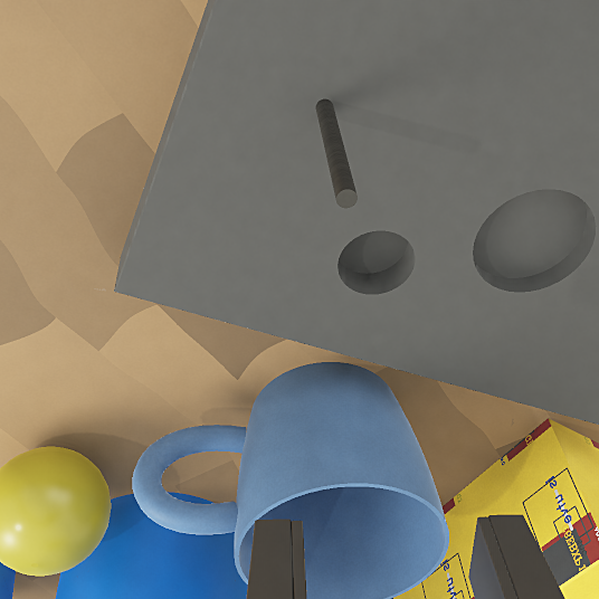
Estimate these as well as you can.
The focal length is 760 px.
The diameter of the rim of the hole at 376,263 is 24 millimeters.
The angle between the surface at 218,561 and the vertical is 1°.
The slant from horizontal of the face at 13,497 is 64°.
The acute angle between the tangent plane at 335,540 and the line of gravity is 6°.
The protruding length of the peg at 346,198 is 48 millimeters.
